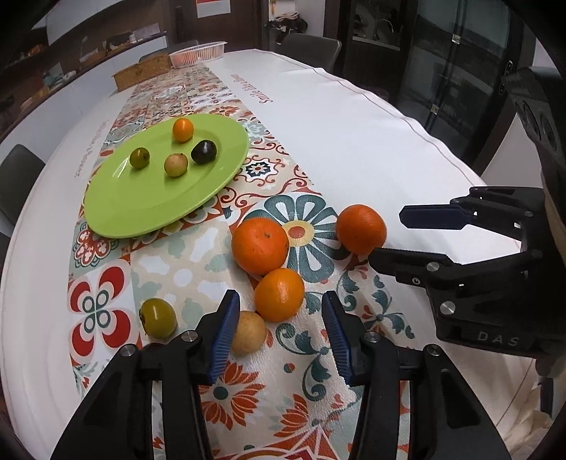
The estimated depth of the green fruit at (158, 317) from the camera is 12 centimetres.
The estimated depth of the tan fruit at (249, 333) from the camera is 12 centimetres.
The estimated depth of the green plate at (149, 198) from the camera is 20 centimetres.
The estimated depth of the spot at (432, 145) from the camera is 28 centimetres.
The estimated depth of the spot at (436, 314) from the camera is 7 centimetres.
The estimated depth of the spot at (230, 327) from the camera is 9 centimetres.
